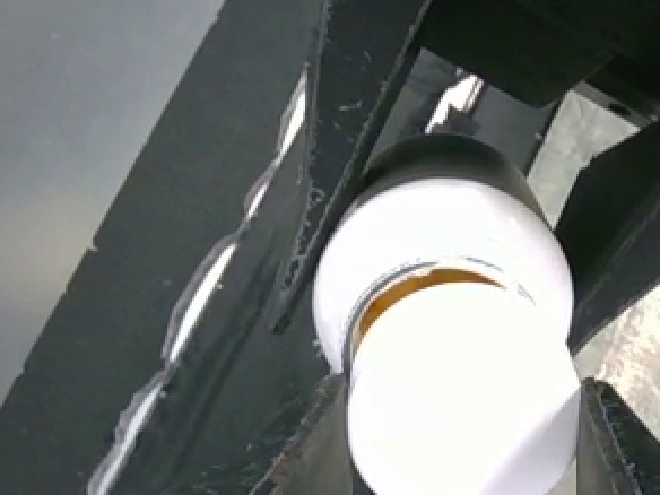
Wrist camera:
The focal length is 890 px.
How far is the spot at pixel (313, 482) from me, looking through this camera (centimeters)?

about 11.2 centimeters

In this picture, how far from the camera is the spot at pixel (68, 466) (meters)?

about 0.372 meters

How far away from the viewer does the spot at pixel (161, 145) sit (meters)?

about 0.404 meters

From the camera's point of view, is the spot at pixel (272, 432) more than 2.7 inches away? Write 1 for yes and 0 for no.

1

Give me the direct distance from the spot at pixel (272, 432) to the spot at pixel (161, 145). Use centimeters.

about 29.8 centimeters

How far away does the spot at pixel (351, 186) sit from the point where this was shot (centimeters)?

about 18.2 centimeters

